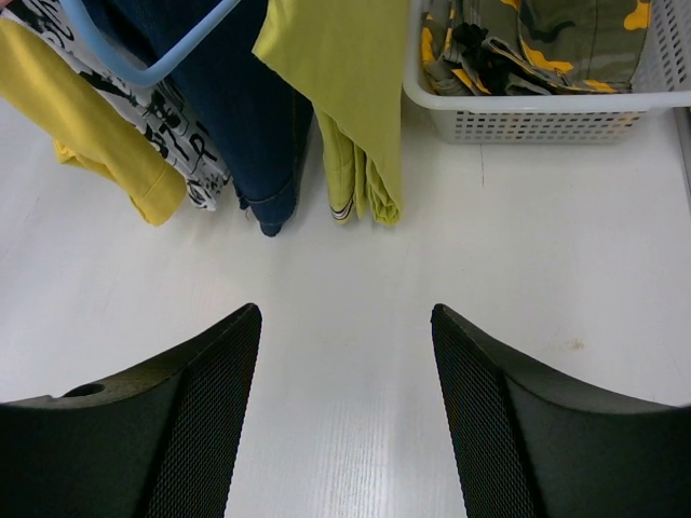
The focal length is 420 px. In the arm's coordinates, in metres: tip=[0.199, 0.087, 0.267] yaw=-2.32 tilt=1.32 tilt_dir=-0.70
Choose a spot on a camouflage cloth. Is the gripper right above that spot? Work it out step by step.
Camouflage cloth: at (486, 48)
Going straight down, the gripper lands at: (406, 397)
Error right in the image ~ 0.097 m
Error up in the image ~ 0.283 m
Image right, in the arm's axes = (cos(yaw), sin(yaw)) = (cos(-2.32), sin(-2.32)) = (-0.681, -0.732)
Image up, in the arm's axes = (-sin(yaw), cos(yaw)) = (0.732, -0.681)
Move = error right * image right + error up * image up = 0.097 * (-0.681, -0.732) + 0.283 * (0.732, -0.681) = (0.141, -0.264) m
Target = tip + move = (0.199, 0.087) + (0.141, -0.264) = (0.340, -0.177) m
Length of the move = sqrt(0.141**2 + (-0.264)**2) = 0.299 m
Lined up (within 0.02 m)? 0.299 >= 0.02, so no
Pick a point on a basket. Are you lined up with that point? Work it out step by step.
Basket: at (598, 118)
Going straight down, the gripper lands at: (406, 397)
Error right in the image ~ 0.200 m
Error up in the image ~ 0.240 m
Image right, in the arm's axes = (cos(yaw), sin(yaw)) = (cos(-2.32), sin(-2.32)) = (-0.681, -0.732)
Image up, in the arm's axes = (-sin(yaw), cos(yaw)) = (0.732, -0.681)
Move = error right * image right + error up * image up = 0.200 * (-0.681, -0.732) + 0.240 * (0.732, -0.681) = (0.039, -0.310) m
Target = tip + move = (0.199, 0.087) + (0.039, -0.310) = (0.238, -0.223) m
Length of the move = sqrt(0.039**2 + (-0.310)**2) = 0.312 m
Lined up (within 0.02 m)? 0.312 >= 0.02, so no
